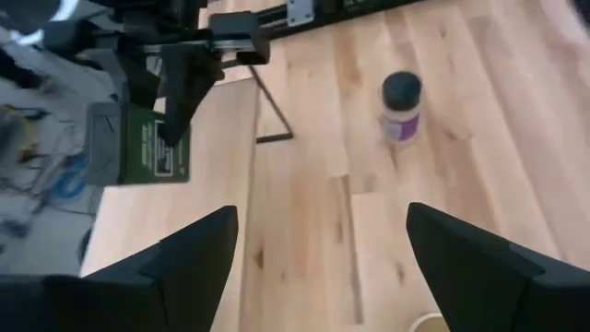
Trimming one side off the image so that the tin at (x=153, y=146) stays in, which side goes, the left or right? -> right
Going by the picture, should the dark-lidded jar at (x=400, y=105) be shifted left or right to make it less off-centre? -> left
